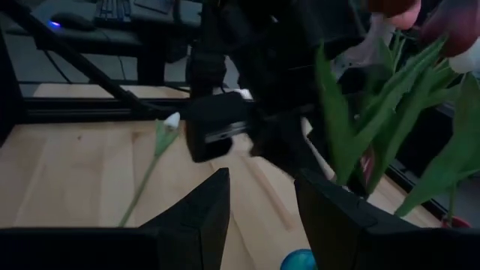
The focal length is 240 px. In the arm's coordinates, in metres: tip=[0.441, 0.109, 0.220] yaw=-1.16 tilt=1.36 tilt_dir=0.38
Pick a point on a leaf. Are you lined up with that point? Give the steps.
Leaf: pixel (447, 173)
Where the gripper would land if lowered vertically: below the image
Offset right in the image ≈ 0.145 m
Offset up in the image ≈ 0.052 m
Image right, in the arm's axes = (cos(yaw), sin(yaw)) = (cos(-1.16), sin(-1.16)) = (0.399, -0.917)
Image up, in the arm's axes = (-sin(yaw), cos(yaw)) = (0.917, 0.399)
Move = offset right · image right + offset up · image up = 0.145 · (0.399, -0.917) + 0.052 · (0.917, 0.399) = (0.106, -0.112) m
Goal = tip + move = (0.441, 0.109) + (0.106, -0.112) = (0.547, -0.003) m
Length of the move = √(0.106² + (-0.112)²) = 0.154 m
Lined up (within 0.02 m)? 0.154 ≥ 0.02, so no
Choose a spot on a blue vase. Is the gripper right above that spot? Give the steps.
Blue vase: pixel (302, 259)
Where the gripper would land if lowered vertically: below the image
Offset right in the image ≈ 0.072 m
Offset up in the image ≈ 0.054 m
Image right, in the arm's axes = (cos(yaw), sin(yaw)) = (cos(-1.16), sin(-1.16)) = (0.399, -0.917)
Image up, in the arm's axes = (-sin(yaw), cos(yaw)) = (0.917, 0.399)
Move = offset right · image right + offset up · image up = 0.072 · (0.399, -0.917) + 0.054 · (0.917, 0.399) = (0.078, -0.044) m
Goal = tip + move = (0.441, 0.109) + (0.078, -0.044) = (0.519, 0.065) m
Length of the move = √(0.078² + (-0.044)²) = 0.090 m
Lined up (within 0.02 m)? 0.090 ≥ 0.02, so no
